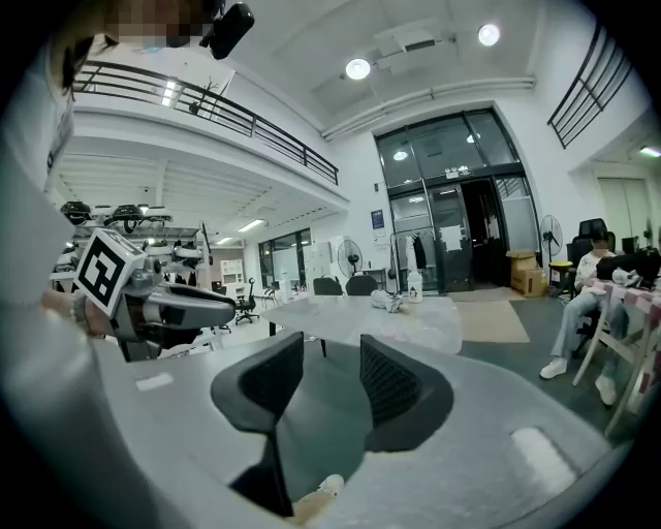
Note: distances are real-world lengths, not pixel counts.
Question: Distance of point (277, 184) relative to point (275, 139)?
Answer: Around 1.11 m

Question: Where in the image can you see any table?
Answer: (351, 316)

Question: how far is point (198, 211) from point (468, 278) in real life
Answer: Around 6.35 m

